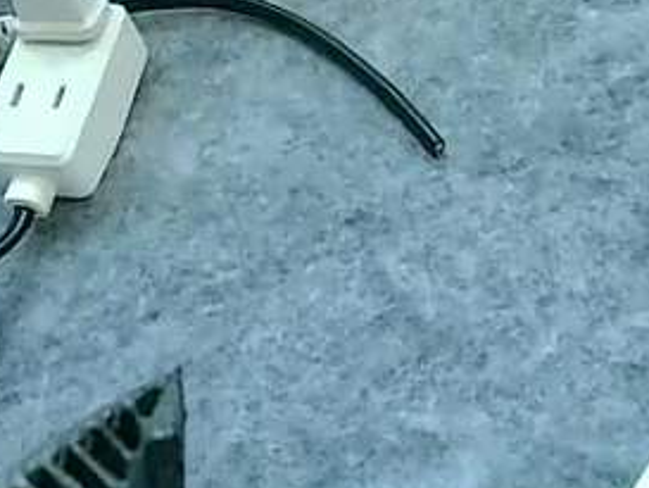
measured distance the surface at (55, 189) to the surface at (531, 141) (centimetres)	11
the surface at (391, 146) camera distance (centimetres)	25
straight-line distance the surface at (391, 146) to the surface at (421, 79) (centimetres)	2
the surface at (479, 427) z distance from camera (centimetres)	22
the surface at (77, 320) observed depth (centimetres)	25
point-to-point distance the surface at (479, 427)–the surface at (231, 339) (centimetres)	6
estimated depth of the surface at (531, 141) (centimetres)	24
